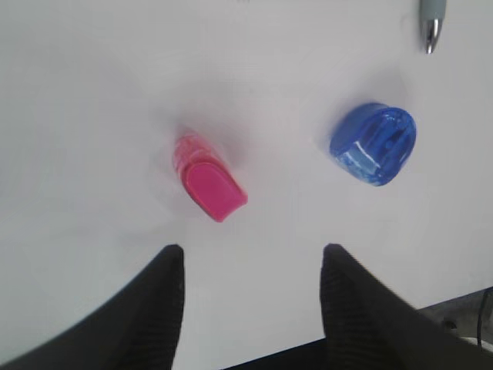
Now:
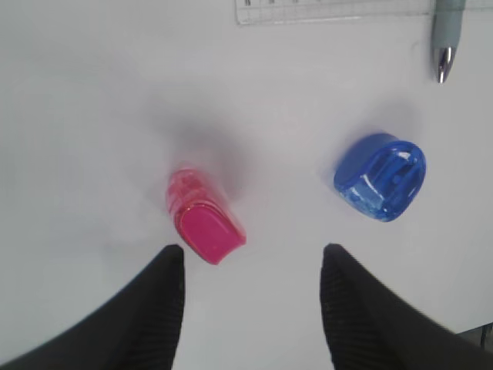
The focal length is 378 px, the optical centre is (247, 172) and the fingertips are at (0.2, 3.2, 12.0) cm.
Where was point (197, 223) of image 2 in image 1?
[202, 181]
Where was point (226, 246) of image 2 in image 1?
[230, 203]
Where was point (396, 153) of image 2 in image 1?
[387, 119]
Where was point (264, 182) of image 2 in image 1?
[264, 149]
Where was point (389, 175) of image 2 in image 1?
[381, 141]
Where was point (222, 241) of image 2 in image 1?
[226, 198]
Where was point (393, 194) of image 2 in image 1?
[385, 159]
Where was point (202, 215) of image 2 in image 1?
[206, 172]
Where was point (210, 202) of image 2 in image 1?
[214, 160]
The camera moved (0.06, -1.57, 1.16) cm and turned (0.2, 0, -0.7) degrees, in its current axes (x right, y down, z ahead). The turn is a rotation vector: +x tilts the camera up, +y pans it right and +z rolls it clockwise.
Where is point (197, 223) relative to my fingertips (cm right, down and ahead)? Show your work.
Same point in image 1: (202, 181)
Lens distortion: small
Corrected for the turn = (202, 181) rotated by (-0.2, 0, 0.7) degrees = (202, 182)
Parallax in y = 182 − 223 = -41 px
Pixels from centre = 182 − 172 = 10 px
Depth = (focal length × move down − pixels from centre × move ahead) ÷ parallax = (378 × (-1.57) − 10 × 1.16) ÷ (-41) = (-593.46 − 11.6) ÷ (-41) = -605.06 ÷ (-41) = 14.8 cm
Right of the camera = (x − centre x) × depth ÷ focal length = (197 − 247) × 14.8 ÷ 378 = -2.0 cm
Down from the camera = (y − centre y) × depth ÷ focal length = (223 − 172) × 14.8 ÷ 378 = 2.0 cm
Offset = (right, down, depth) − fingertips = (-2.0, 2.0, 14.8) − (0.2, 3.2, 12.0) = (-2.2, -1.2, 2.8) cm
Between the fingers? no
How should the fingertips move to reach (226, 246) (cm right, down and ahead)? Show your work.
Same point in image 1: (230, 203)
Lens distortion: small
Corrected for the turn = (230, 203) rotated by (-0.2, 0, 0.7) degrees = (230, 204)
Parallax in y = 204 − 246 = -42 px
Pixels from centre = 204 − 172 = 32 px
Depth = (focal length × move down − pixels from centre × move ahead) ÷ parallax = (378 × (-1.57) − 32 × 1.16) ÷ (-42) = (-593.46 − 37.12) ÷ (-42) = -630.58 ÷ (-42) = 15.0 cm
Right of the camera = (x − centre x) × depth ÷ focal length = (226 − 247) × 15.0 ÷ 378 = -0.8 cm
Down from the camera = (y − centre y) × depth ÷ focal length = (246 − 172) × 15.0 ÷ 378 = 2.9 cm
Offset = (right, down, depth) − fingertips = (-0.8, 2.9, 15.0) − (0.2, 3.2, 12.0) = (-1.0, -0.3, 3.0) cm
Between the fingers? no
